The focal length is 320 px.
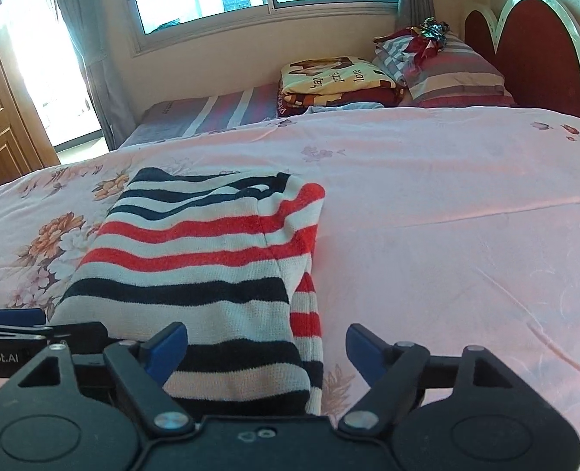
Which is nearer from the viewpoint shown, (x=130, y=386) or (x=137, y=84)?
(x=130, y=386)

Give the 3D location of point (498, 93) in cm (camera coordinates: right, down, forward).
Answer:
(83.2, -57.0, 99.4)

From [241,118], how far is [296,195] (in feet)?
3.86

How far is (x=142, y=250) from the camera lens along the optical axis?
24.0cm

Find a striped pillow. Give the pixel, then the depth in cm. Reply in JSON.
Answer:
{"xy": [458, 76], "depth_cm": 100.8}

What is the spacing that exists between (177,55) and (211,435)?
201.3 cm

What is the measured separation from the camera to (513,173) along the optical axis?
0.32 metres

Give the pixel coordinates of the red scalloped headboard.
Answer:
[536, 46]

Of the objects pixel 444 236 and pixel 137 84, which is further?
pixel 137 84

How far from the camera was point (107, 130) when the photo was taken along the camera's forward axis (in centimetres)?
175.1

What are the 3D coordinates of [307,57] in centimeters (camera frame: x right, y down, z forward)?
(11.1, -101.4, 163.2)

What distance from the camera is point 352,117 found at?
0.47 metres

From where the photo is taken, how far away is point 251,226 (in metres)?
0.25

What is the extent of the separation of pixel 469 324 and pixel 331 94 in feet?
3.78

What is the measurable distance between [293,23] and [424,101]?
934mm

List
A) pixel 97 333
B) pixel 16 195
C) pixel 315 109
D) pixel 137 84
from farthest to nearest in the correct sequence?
pixel 137 84, pixel 315 109, pixel 16 195, pixel 97 333

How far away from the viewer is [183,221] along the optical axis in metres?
0.27

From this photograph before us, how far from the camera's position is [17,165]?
174.4 centimetres

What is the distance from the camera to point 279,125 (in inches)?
18.67
